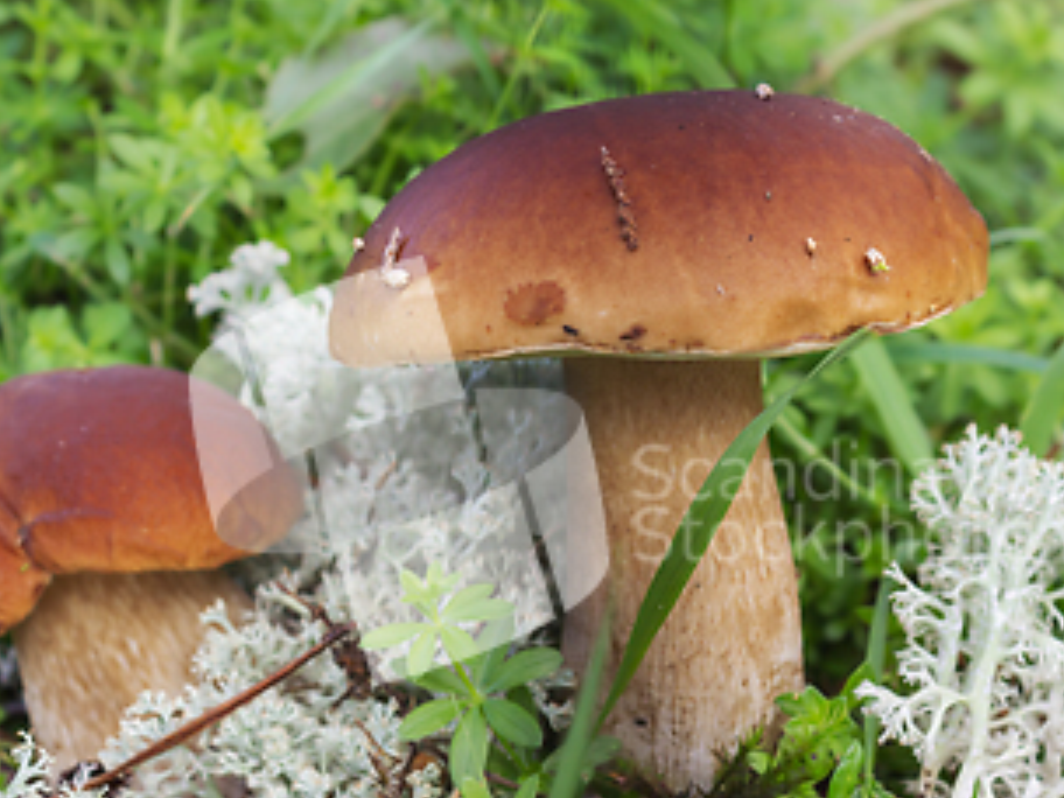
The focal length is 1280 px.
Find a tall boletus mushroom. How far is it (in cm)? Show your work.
Position in the image: (673, 341)
Opposite edges: (652, 96), (708, 782)
Size in the image = sqrt((708 - 652)**2 + (782 - 96)**2) = 688 px
Actual size ~ 11.1 cm
Depth = focal length * actual size / size in the image = 1280 * 11.1 / 688 = 20.7 cm
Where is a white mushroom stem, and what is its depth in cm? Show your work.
Position in the image: (726, 586)
Opposite edges: (663, 362), (712, 782)
Size in the image = sqrt((712 - 663)**2 + (782 - 362)**2) = 423 px
Actual size ~ 8.1 cm
Depth = focal length * actual size / size in the image = 1280 * 8.1 / 423 = 24.5 cm
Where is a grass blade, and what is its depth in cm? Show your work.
Position in the image: (708, 523)
Opposite edges: (600, 726), (859, 330)
Size in the image = sqrt((859 - 600)**2 + (726 - 330)**2) = 473 px
Actual size ~ 7.4 cm
Depth = focal length * actual size / size in the image = 1280 * 7.4 / 473 = 20.0 cm
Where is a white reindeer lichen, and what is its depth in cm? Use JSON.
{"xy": [1055, 659], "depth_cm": 23.0}
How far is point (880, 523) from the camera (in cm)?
30.1
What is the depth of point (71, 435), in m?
0.24
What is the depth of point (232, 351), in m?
0.28
